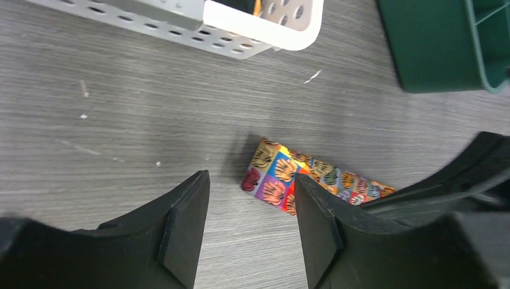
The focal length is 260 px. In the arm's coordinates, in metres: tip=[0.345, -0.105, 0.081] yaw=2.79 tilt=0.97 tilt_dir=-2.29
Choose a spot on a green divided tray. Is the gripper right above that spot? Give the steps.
Green divided tray: at (448, 34)
Going straight down, the gripper lands at: (212, 168)
Error right in the picture ~ 0.200 m
Error up in the picture ~ 0.120 m
Picture right, in the arm's axes = (cos(yaw), sin(yaw)) = (cos(2.79), sin(2.79)) = (-0.939, 0.344)
Picture up, in the arm's axes = (-sin(yaw), cos(yaw)) = (-0.344, -0.939)
Move = error right * picture right + error up * picture up = 0.200 * (-0.939, 0.344) + 0.120 * (-0.344, -0.939) = (-0.229, -0.044) m
Goal = tip + move = (0.345, -0.105) + (-0.229, -0.044) = (0.116, -0.149) m
Length of the move = sqrt((-0.229)**2 + (-0.044)**2) = 0.233 m
Lined up (within 0.02 m)? 0.233 >= 0.02, so no
